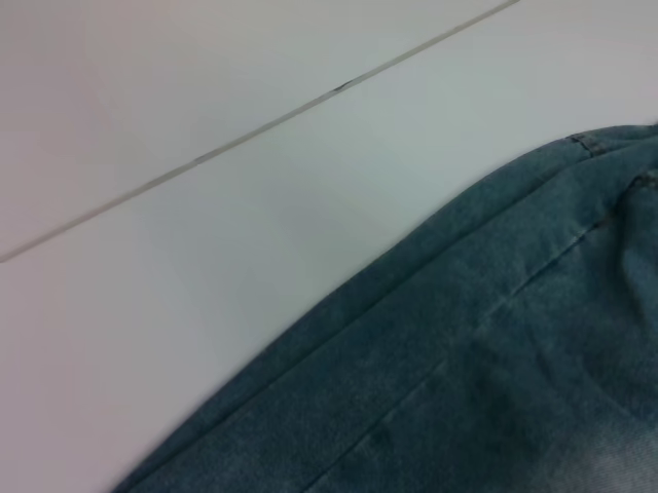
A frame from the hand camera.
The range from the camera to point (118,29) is 42.4 centimetres.
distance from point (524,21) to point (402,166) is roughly 19.2 centimetres
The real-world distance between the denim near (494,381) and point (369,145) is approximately 16.3 centimetres.
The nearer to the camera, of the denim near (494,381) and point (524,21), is the denim near (494,381).
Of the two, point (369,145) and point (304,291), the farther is point (369,145).
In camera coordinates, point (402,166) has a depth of 37.8 centimetres.
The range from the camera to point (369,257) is 33.6 centimetres.
